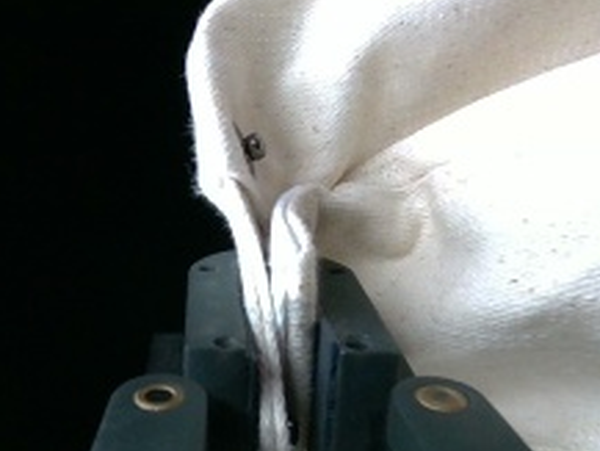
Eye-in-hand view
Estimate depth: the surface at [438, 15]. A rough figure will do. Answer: 13 cm
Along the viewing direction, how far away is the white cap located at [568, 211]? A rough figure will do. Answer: 12 cm
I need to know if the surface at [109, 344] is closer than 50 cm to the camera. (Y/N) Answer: N
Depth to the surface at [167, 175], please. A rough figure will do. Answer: 125 cm
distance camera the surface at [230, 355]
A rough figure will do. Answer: 8 cm
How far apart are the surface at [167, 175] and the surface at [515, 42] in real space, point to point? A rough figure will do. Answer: 116 cm
